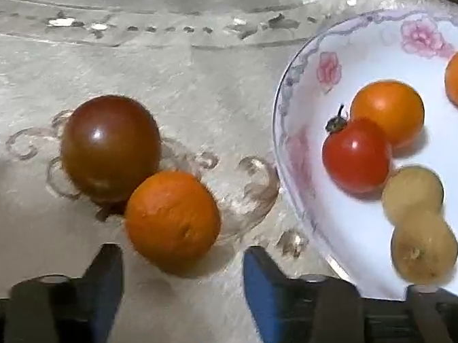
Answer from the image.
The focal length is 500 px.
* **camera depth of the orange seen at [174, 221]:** 16.8 cm.
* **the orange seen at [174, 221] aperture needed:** 3.4 cm.
